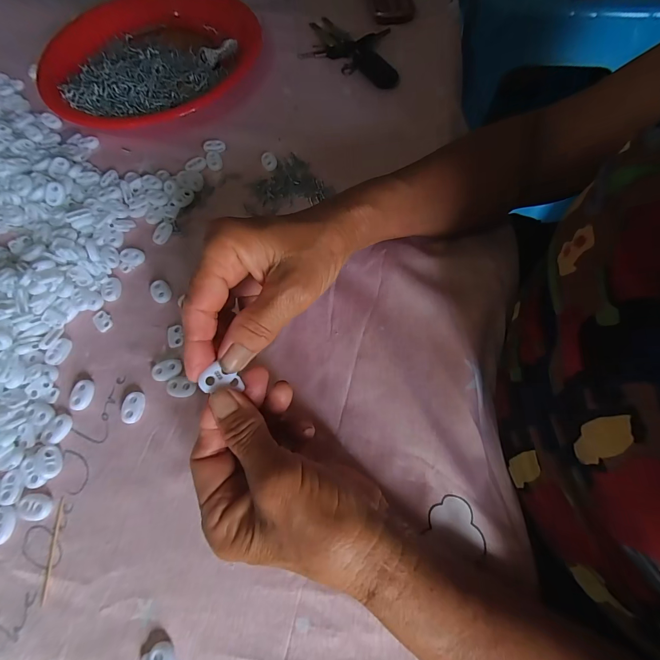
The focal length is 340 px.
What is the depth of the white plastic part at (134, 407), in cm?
25.9
